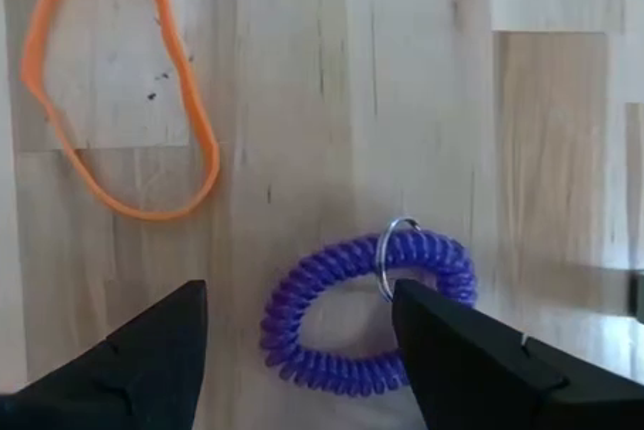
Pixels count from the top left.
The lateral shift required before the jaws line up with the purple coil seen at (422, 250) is 3 centimetres to the right.
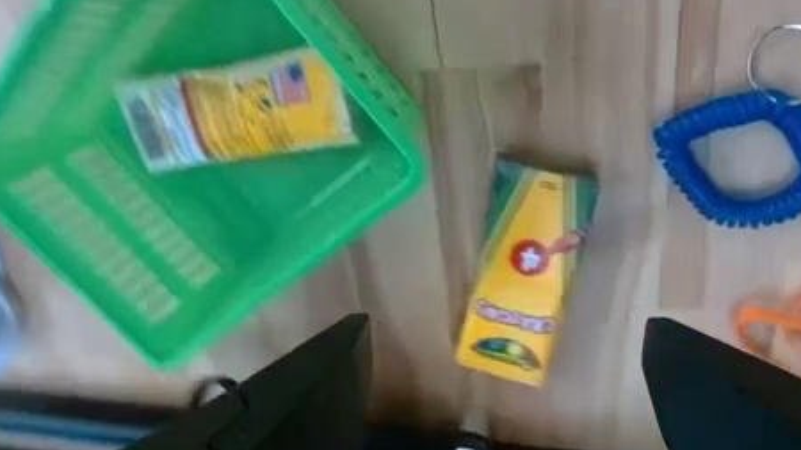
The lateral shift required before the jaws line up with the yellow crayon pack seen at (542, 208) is 2 centimetres to the right.
